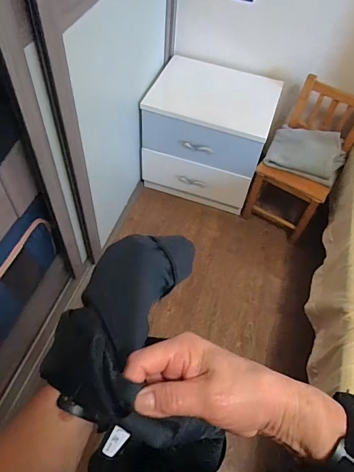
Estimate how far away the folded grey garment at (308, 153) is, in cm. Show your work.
Endpoints: (273, 137), (344, 162)
True size: about 30.3 cm
Apparent size = sqrt((344 - 273)^2 + (162 - 137)^2) = 75 px
Focal length: about 360 px
Depth = focal length * true size / apparent size = 360 * 30.3 / 75 = 145.4 cm
